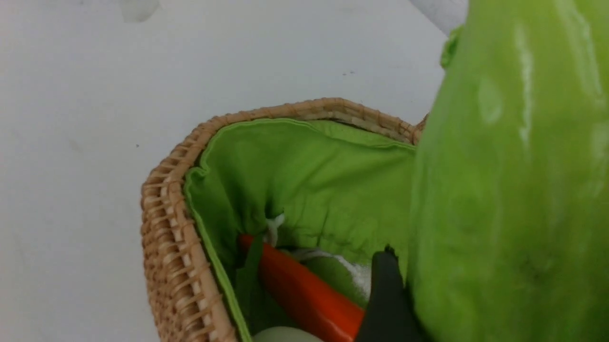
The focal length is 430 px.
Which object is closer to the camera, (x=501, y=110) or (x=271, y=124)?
(x=501, y=110)

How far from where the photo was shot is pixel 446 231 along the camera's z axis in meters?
0.080

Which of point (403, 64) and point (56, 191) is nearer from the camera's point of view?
point (56, 191)

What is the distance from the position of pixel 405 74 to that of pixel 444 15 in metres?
0.122

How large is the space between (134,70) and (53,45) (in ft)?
0.296

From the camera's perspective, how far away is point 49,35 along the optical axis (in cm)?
46.8

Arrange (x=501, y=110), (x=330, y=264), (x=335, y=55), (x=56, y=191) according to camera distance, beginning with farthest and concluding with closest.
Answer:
(x=335, y=55)
(x=56, y=191)
(x=330, y=264)
(x=501, y=110)

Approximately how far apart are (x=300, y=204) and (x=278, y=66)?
27.3cm

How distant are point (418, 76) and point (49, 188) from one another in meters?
0.425

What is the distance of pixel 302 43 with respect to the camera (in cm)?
55.3

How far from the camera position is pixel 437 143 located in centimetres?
8.1

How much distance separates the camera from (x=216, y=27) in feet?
1.777

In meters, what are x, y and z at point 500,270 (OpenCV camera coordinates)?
(0.032, 0.016, 0.074)

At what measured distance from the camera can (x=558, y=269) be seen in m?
0.071

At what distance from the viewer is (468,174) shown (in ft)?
0.246

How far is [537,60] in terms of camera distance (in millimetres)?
65

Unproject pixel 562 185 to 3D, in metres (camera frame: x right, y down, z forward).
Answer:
(0.039, 0.001, 0.067)

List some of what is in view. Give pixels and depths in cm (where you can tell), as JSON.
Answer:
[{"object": "carrot", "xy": [304, 294]}, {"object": "gourd", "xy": [509, 190], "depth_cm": 7.0}]
